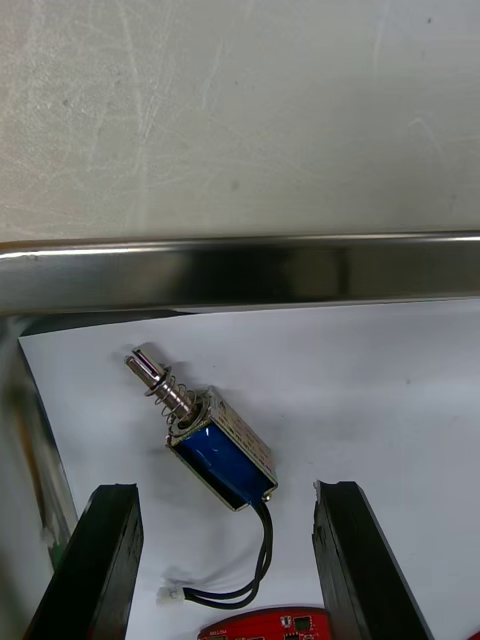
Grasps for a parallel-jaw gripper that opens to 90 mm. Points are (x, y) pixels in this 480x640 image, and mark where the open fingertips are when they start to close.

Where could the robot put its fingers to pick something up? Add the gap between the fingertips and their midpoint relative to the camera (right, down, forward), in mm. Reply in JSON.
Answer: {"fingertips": [[179, 489], [307, 440]], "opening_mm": 40, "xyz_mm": [3, 45, 114]}

